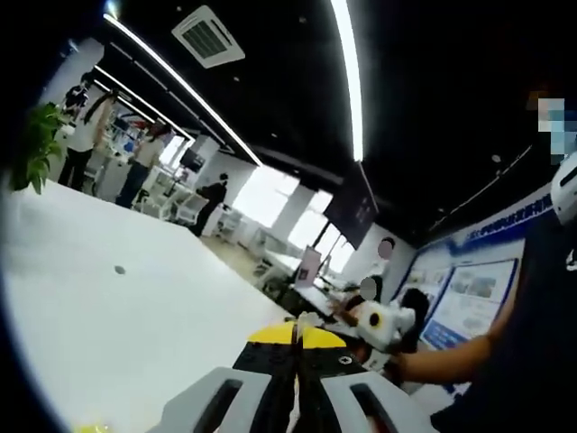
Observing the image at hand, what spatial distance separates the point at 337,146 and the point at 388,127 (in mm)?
1202

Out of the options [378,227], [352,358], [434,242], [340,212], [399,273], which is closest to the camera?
[352,358]

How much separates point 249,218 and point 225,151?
2.705 meters

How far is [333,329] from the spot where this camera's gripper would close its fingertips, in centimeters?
21.4

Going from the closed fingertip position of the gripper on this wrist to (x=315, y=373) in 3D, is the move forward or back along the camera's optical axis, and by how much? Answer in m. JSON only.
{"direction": "back", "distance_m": 0.067}

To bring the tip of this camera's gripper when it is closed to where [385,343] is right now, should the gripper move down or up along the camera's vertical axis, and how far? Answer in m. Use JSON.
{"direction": "down", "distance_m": 0.116}

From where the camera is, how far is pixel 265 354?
6.9 cm

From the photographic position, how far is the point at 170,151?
4.565 m

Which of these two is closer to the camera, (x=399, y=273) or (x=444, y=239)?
(x=444, y=239)

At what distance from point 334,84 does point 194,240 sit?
2.226m

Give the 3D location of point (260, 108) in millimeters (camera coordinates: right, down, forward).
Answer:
(-688, -2268, 2867)

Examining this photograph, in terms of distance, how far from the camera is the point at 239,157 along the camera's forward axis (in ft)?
17.568

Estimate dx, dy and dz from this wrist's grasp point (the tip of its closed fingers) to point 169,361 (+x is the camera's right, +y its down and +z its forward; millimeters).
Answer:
(-253, 202, 124)

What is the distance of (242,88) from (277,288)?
10.442 ft

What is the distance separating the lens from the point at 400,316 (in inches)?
9.78

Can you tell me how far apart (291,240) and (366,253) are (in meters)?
1.753

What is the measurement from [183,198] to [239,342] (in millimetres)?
2708

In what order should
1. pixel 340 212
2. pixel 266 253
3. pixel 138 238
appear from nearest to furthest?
pixel 138 238, pixel 340 212, pixel 266 253

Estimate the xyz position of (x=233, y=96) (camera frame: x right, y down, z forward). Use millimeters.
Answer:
(-1215, -2557, 2731)

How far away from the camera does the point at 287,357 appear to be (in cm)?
6.8

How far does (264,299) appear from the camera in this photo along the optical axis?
0.886 meters

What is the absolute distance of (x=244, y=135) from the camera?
4148 mm

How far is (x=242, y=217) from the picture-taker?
4456 mm

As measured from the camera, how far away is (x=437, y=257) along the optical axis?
2486 millimetres

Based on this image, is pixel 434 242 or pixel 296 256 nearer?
pixel 434 242

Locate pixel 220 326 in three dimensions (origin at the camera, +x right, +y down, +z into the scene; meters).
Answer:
(-0.229, 0.272, 0.483)

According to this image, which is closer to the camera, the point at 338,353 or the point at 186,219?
the point at 338,353
